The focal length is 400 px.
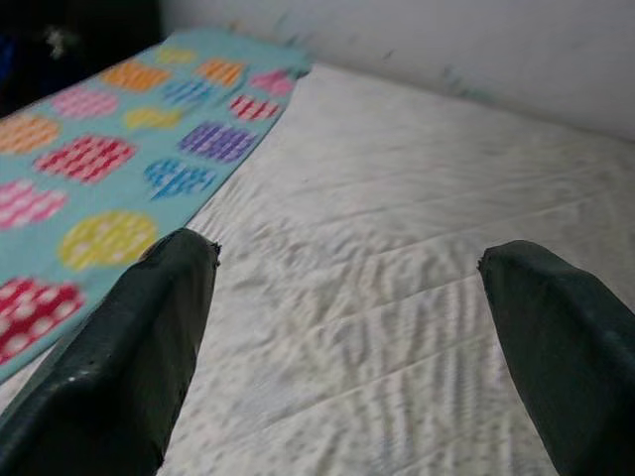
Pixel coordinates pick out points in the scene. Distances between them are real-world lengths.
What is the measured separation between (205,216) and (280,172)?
0.643 ft

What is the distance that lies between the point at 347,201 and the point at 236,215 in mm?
211

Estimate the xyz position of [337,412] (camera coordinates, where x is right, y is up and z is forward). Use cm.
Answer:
(2.4, -20.3, 46.1)

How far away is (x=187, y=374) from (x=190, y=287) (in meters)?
0.018

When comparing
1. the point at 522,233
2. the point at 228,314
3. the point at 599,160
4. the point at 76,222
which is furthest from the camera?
the point at 599,160

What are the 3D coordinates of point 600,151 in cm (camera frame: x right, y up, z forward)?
(77.5, 22.7, 109.9)

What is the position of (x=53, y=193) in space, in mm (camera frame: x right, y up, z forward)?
(-437, 67, 670)

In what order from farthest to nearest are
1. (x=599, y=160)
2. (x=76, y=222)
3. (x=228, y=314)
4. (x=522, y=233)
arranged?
1. (x=599, y=160)
2. (x=522, y=233)
3. (x=76, y=222)
4. (x=228, y=314)

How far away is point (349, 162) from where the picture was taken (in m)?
0.873

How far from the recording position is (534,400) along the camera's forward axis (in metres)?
0.081

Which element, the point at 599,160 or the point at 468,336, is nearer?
the point at 468,336

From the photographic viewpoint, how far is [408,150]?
3.104 ft

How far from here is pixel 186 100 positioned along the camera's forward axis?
0.963 meters

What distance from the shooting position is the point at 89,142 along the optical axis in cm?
78.9

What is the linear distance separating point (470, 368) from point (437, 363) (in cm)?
4.6

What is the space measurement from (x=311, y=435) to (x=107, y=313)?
1.408 feet

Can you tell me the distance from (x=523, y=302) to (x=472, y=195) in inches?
32.10

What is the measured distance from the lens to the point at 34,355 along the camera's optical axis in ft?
1.514

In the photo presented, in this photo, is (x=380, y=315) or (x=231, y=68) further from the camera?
(x=231, y=68)

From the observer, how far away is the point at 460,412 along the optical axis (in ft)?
1.577

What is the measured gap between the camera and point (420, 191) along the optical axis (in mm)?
826

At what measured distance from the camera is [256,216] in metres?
0.698

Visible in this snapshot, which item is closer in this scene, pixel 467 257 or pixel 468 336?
pixel 468 336
